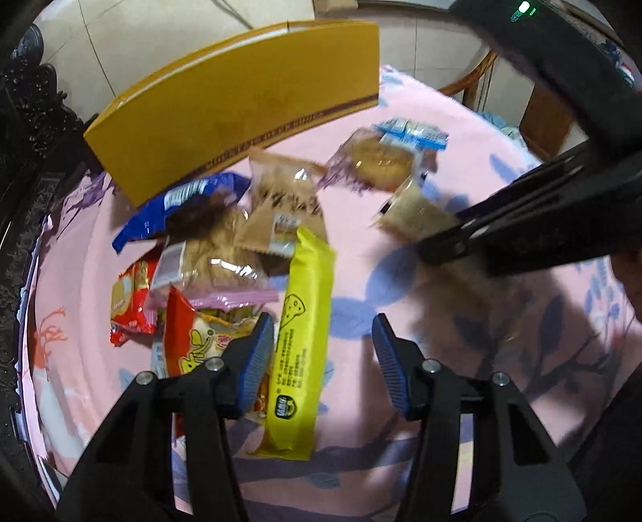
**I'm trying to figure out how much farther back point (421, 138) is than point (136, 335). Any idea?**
It's 1.5 inches deeper.

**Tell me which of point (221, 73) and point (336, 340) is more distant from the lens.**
The more distant is point (221, 73).

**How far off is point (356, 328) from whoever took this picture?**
Estimated at 5.5 inches.

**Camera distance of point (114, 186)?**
11.0 inches, roughly.

